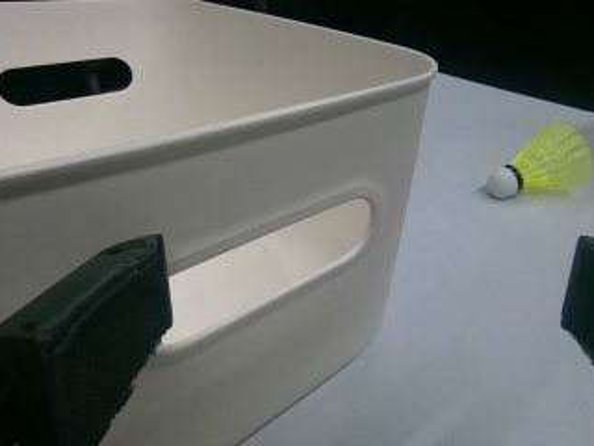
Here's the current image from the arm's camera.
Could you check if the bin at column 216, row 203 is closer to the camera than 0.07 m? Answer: No.
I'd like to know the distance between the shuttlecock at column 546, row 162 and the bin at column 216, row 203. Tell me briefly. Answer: ~0.338 m
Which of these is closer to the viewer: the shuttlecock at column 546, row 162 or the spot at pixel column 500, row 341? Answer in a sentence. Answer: The nearer one is the spot at pixel column 500, row 341.
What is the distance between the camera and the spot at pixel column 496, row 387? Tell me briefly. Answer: 0.201 m.
